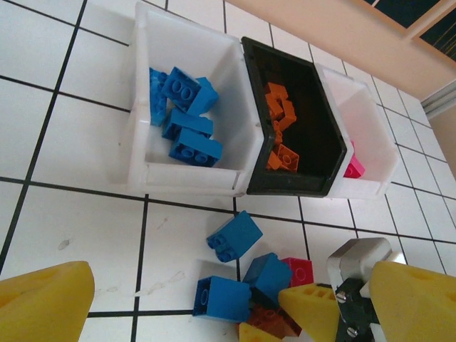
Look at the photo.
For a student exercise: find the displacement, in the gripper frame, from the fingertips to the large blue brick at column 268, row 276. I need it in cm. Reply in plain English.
From the current fingertip position, the large blue brick at column 268, row 276 is reached by moving 3.7 centimetres right, 13.5 centimetres down and 12.7 centimetres forward.
